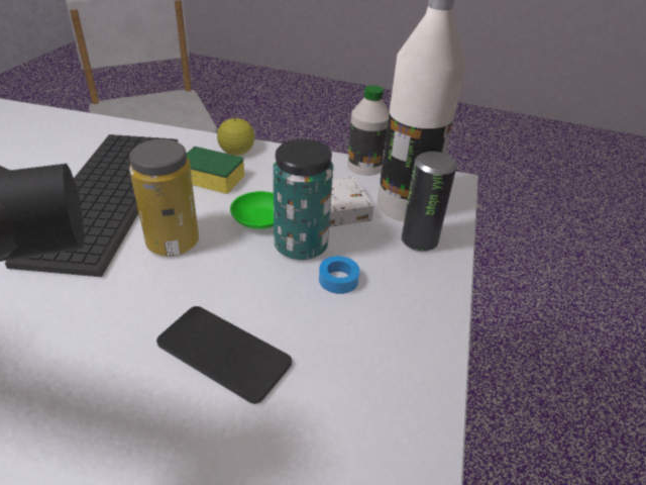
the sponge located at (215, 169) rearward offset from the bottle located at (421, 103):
14.1 centimeters
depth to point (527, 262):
217.8 centimeters
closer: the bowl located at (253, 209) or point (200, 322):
Point (200, 322)
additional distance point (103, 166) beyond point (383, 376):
27.4 centimeters
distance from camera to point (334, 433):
52.6 centimeters
